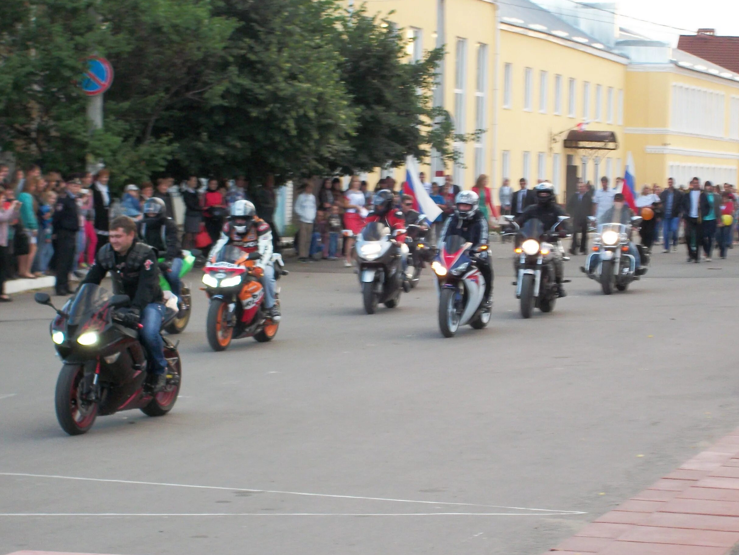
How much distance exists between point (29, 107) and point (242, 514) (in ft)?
54.8

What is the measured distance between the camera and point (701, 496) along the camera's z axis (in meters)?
6.09

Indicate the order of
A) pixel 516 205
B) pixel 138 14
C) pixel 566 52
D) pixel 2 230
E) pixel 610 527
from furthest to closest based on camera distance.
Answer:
1. pixel 566 52
2. pixel 516 205
3. pixel 138 14
4. pixel 2 230
5. pixel 610 527

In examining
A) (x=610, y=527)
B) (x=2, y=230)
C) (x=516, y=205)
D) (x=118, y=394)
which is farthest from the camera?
(x=516, y=205)

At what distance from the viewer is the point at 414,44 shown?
4517cm

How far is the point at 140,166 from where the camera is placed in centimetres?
2201

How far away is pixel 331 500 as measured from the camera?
7087 mm

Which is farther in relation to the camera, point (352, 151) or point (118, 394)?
point (352, 151)

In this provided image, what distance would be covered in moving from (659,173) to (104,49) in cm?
5287

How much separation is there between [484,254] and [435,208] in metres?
7.54

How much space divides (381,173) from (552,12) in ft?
101

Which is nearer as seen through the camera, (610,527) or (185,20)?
(610,527)

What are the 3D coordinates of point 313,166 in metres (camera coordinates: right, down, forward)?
(-1.11, -2.21, 26.69)

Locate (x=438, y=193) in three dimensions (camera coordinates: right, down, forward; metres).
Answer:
(1.61, -1.98, 31.33)

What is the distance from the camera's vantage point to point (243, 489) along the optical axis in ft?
24.2

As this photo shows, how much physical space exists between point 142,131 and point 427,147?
34.0 feet

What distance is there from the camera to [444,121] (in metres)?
32.4

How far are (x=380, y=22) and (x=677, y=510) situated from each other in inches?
1059

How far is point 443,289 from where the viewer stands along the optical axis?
1522 cm

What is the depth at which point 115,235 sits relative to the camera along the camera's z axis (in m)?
9.59

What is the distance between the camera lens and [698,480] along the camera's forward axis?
6.65 meters

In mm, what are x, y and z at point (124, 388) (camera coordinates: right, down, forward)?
(-1729, 785, 9493)

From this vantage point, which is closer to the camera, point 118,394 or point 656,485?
point 656,485
